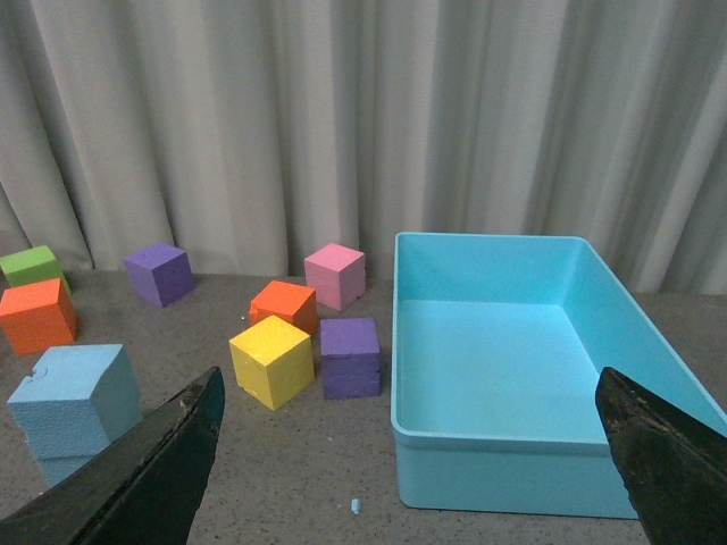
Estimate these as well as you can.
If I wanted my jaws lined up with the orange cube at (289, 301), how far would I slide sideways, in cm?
That's 9.6 cm to the left.
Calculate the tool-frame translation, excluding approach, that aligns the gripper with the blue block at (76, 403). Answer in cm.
Go 21.8 cm to the left and 17.3 cm down.
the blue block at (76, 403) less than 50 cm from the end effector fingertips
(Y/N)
Y
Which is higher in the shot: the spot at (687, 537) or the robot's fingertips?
The robot's fingertips are higher in the shot.
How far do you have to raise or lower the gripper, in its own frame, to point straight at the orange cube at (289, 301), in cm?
It's 21.6 cm down.
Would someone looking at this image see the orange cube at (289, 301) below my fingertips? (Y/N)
N.
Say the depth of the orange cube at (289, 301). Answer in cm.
Somewhere near 52.4 cm.
